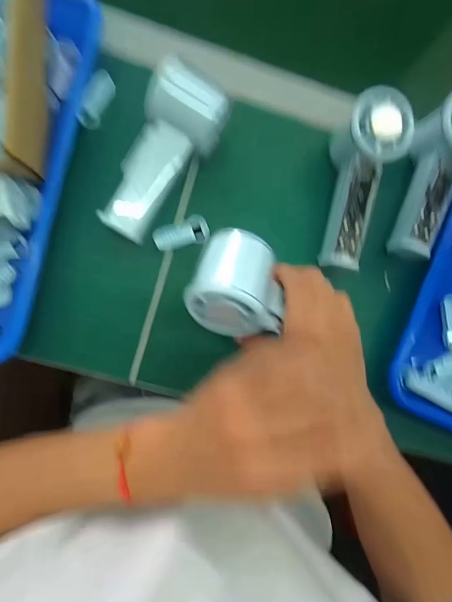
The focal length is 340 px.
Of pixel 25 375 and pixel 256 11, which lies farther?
pixel 256 11

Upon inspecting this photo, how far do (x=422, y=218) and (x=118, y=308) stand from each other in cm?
32.7

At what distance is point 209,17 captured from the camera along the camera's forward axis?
21.36 inches

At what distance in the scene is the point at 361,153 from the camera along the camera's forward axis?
0.301m

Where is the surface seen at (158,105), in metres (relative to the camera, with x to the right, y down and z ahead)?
(-0.056, -0.163, 0.283)

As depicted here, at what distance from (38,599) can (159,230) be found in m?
0.264

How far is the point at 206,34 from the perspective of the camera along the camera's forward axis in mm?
555

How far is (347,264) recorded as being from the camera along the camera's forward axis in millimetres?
311

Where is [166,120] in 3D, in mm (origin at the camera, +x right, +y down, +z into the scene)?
(-50, -153, 289)

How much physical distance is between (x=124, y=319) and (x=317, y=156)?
273 millimetres

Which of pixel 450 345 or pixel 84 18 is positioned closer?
pixel 84 18

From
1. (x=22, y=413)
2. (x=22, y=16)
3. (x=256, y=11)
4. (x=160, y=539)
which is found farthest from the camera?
(x=256, y=11)

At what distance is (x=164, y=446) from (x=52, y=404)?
0.287 meters

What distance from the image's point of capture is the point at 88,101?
31.1cm

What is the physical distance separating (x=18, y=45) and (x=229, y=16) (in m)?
0.447

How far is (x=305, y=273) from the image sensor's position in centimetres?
25.9

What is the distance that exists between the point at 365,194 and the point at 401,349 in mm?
148

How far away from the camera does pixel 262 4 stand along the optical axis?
1.755 ft

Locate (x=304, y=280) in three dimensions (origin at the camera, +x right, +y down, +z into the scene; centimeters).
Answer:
(5.8, -1.6, 25.4)

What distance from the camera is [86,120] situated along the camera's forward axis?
12.36 inches

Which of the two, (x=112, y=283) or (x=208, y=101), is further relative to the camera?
(x=112, y=283)

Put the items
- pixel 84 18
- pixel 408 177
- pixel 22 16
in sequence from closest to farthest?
pixel 22 16, pixel 84 18, pixel 408 177

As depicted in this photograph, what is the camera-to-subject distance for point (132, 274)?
1.295 feet
